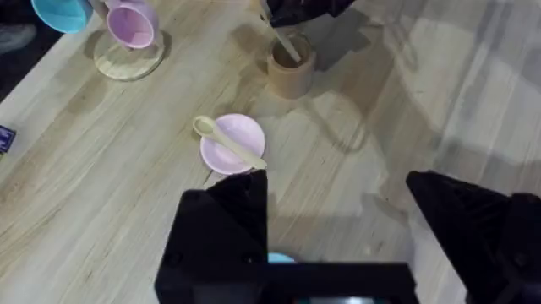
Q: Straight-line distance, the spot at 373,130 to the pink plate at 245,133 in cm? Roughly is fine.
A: 16 centimeters
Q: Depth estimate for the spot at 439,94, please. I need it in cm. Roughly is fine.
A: 39 centimeters
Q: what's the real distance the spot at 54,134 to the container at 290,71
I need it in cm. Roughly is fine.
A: 32 centimeters
